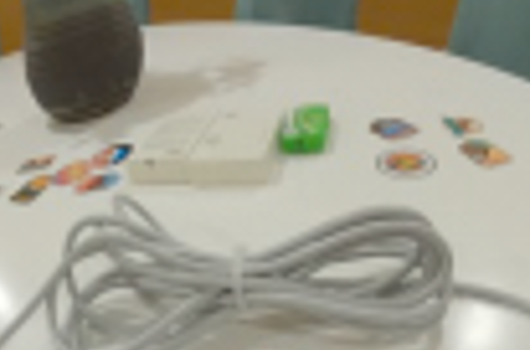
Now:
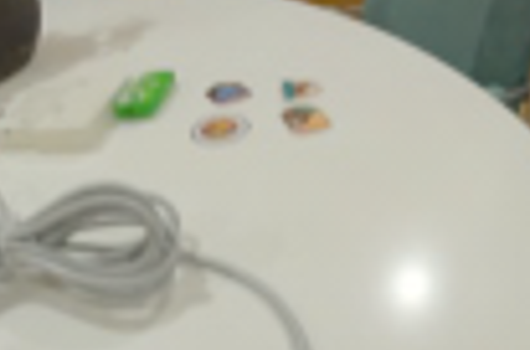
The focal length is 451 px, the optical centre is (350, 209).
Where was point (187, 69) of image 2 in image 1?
[338, 105]
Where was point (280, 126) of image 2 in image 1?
[464, 160]
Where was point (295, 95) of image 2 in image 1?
[462, 131]
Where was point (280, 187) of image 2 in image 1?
[497, 216]
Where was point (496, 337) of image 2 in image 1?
out of view
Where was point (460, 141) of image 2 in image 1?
out of view
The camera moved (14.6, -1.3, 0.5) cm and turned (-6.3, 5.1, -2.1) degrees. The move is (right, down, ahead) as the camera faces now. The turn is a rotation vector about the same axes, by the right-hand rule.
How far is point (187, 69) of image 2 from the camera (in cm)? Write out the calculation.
Same point in image 1: (338, 105)
Lens distortion: too large to triangulate
Depth ≈ 53.5 cm
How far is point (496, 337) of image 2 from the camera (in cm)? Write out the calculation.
Same point in image 1: out of view, so can't triangulate
Depth ≈ 26.3 cm
